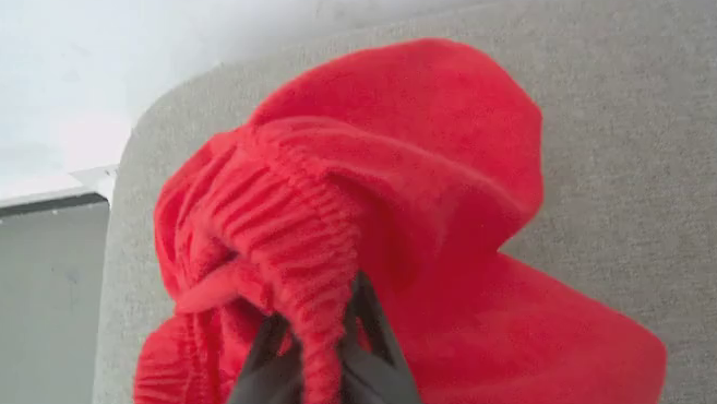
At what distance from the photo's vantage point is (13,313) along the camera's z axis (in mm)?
765

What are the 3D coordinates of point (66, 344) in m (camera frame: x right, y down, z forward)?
(-0.405, 0.197, 0.727)

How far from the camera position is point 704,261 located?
258 mm

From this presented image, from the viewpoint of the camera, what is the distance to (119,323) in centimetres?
35.0

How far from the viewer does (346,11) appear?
19.92 inches

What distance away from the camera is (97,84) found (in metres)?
0.605

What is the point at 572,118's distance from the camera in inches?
12.17

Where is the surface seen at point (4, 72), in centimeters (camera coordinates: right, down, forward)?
(-39.3, -14.4, 57.9)

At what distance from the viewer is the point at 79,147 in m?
0.736

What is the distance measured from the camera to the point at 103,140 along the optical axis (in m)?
0.723

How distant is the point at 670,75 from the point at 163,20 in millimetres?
433

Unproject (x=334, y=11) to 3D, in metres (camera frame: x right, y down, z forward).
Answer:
(-0.023, -0.180, 0.506)

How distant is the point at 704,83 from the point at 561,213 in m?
0.110

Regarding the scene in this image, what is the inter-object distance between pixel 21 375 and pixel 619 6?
0.825 m

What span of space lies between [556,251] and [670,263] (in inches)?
2.08

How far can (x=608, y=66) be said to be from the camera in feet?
1.043
